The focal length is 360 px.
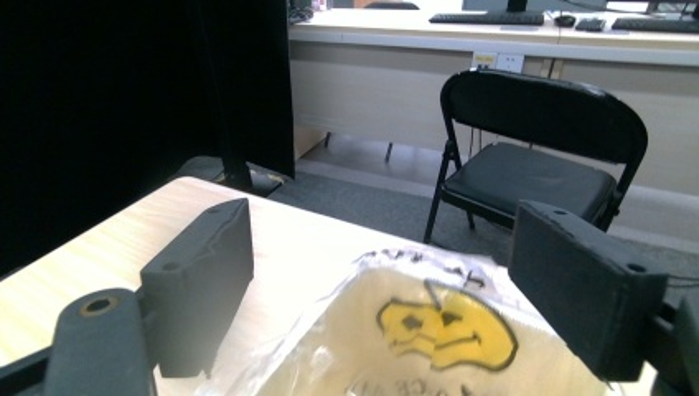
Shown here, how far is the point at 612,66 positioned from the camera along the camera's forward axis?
3.850 ft

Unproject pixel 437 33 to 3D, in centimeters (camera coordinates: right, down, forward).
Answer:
(33.9, -62.4, 136.2)

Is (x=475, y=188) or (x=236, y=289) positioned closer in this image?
(x=236, y=289)

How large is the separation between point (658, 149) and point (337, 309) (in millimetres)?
1487

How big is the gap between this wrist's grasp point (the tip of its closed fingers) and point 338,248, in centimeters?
37.7

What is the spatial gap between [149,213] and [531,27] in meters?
1.421

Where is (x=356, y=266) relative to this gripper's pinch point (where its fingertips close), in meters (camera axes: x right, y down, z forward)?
(-0.003, 0.042, 0.142)

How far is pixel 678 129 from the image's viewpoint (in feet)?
3.866

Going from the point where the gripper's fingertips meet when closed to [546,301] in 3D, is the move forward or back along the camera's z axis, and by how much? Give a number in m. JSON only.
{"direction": "back", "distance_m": 0.031}

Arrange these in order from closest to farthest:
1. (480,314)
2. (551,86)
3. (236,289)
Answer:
(236,289), (480,314), (551,86)

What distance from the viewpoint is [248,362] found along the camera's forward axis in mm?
350

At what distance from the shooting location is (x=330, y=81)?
171.5 centimetres

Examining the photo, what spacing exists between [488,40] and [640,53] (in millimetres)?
458

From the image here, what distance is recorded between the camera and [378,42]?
1.487 m

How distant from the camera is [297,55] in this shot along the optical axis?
1.725 meters

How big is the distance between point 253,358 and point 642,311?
35.2cm

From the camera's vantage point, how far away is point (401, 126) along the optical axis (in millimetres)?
1665

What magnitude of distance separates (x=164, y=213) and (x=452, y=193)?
715mm

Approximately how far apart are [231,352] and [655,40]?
145.9cm

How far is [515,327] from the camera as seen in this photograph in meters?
0.213

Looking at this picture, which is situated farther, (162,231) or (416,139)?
(416,139)

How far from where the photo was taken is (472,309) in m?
0.225

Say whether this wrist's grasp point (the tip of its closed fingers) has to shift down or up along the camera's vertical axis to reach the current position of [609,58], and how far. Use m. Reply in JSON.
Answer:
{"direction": "up", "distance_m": 0.459}

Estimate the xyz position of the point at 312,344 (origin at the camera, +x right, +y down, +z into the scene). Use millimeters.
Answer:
(-23, 94, 229)

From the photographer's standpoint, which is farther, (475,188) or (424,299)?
(475,188)

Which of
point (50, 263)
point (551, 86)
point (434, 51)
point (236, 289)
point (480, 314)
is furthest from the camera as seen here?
point (434, 51)

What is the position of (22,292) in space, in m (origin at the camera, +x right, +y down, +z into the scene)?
(-0.402, 0.117, 0.439)
